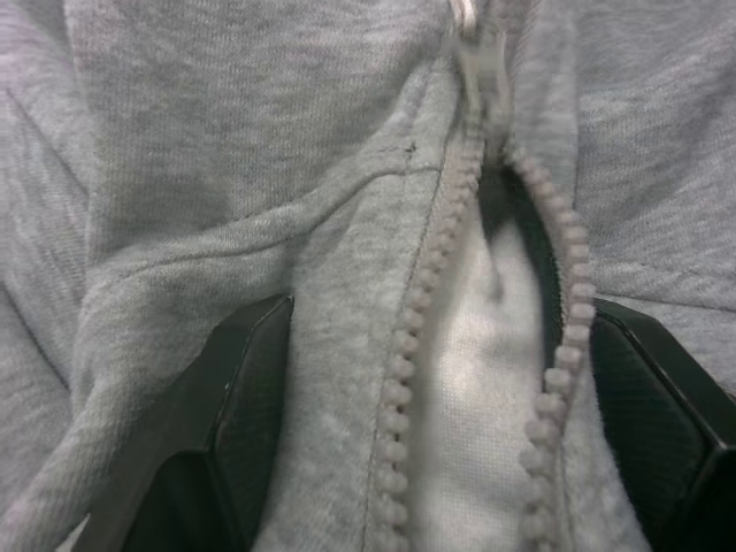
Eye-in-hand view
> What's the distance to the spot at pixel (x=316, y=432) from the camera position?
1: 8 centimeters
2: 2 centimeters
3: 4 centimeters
1
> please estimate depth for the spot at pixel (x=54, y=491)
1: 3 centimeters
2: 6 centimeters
2
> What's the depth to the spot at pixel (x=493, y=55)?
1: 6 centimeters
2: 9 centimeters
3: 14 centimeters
2
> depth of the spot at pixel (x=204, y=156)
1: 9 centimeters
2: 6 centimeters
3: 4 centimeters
1
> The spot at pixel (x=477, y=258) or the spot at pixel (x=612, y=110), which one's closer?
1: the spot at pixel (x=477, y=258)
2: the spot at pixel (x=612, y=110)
1
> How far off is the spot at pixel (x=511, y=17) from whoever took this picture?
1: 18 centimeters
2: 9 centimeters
2
